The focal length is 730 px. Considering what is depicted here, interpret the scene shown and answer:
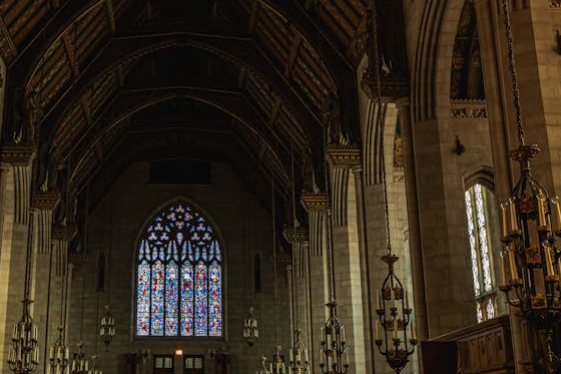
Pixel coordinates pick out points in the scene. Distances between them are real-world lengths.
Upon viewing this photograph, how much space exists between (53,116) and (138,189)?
11.6 m

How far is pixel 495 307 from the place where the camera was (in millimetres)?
19068

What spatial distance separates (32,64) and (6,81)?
0.85 metres

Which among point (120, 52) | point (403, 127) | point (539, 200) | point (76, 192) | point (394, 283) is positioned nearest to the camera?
point (539, 200)

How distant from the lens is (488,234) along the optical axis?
64.1 feet

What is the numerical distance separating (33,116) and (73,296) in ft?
46.4

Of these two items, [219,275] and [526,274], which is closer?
[526,274]

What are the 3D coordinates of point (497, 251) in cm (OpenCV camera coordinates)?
(537, 163, 1914)

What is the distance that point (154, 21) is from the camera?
2450 centimetres

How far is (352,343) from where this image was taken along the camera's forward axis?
21332 mm

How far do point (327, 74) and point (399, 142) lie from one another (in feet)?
10.2

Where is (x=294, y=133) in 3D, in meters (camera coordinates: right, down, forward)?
(0.44, -1.93, 27.10)

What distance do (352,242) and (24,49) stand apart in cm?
1106

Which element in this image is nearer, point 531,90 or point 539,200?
point 539,200

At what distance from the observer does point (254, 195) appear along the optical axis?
35.2m

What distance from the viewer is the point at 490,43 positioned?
11.3 m

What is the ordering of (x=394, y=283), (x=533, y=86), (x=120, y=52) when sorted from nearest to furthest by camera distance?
(x=533, y=86) < (x=394, y=283) < (x=120, y=52)

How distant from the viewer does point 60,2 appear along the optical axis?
65.0 ft

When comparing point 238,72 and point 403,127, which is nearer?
point 403,127

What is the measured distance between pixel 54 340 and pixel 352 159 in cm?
1543

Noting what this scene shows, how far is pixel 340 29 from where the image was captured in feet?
66.2

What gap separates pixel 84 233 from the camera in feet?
105

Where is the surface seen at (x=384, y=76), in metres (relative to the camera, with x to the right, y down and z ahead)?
(2.09, -2.26, 15.60)
